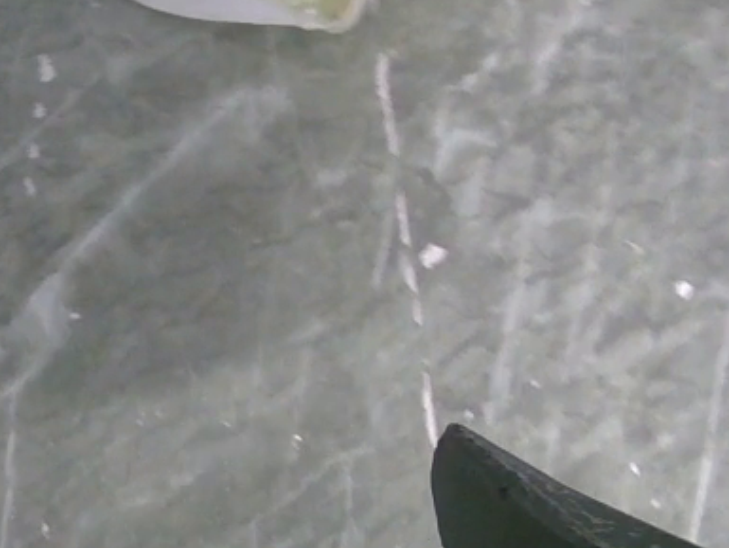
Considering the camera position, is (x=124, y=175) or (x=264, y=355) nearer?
(x=124, y=175)

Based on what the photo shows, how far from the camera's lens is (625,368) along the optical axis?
1.020 ft

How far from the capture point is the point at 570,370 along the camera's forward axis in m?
0.298

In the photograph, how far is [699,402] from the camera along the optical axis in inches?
13.03

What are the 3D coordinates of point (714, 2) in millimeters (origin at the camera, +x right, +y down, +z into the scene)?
(126, -98, 332)

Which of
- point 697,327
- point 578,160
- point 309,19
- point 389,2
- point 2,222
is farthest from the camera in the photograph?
point 697,327

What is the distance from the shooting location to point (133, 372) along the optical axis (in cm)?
21.7

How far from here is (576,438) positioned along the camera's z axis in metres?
0.299

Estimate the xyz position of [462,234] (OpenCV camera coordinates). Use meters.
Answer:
(0.030, -0.012, 0.273)

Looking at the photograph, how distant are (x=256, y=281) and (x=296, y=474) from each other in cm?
5.9

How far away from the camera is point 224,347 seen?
0.231 meters

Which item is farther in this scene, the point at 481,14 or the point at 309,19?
the point at 481,14

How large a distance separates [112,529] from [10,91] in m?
0.120

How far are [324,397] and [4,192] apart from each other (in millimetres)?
110

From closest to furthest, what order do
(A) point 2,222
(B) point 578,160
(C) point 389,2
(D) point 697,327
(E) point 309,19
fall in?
(A) point 2,222
(E) point 309,19
(C) point 389,2
(B) point 578,160
(D) point 697,327

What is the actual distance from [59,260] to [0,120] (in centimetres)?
3.8

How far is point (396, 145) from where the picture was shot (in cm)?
26.0

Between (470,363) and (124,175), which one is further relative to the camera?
(470,363)

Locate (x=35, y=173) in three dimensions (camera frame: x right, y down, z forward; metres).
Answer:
(-0.085, -0.026, 0.203)

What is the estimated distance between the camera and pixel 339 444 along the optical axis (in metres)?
0.250

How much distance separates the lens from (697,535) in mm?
332

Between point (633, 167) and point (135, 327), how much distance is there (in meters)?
0.189

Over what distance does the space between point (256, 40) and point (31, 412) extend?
0.397 ft
